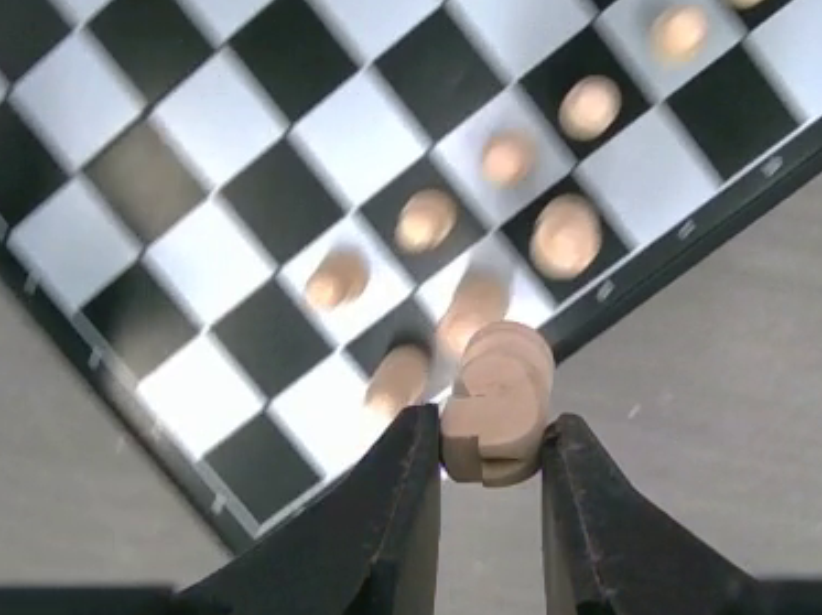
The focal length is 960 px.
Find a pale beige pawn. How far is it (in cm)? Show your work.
Pixel: (494, 415)
Edges: (453, 394), (550, 416)
Apparent span = √((550 − 453)² + (416 − 394)²) = 99 px
Real span ≈ 1.5 cm
Depth = focal length × real span ÷ apparent span = 960 × 1.5 ÷ 99 = 14.5 cm
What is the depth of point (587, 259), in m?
0.293
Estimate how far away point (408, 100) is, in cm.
29.0
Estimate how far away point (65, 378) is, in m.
0.333
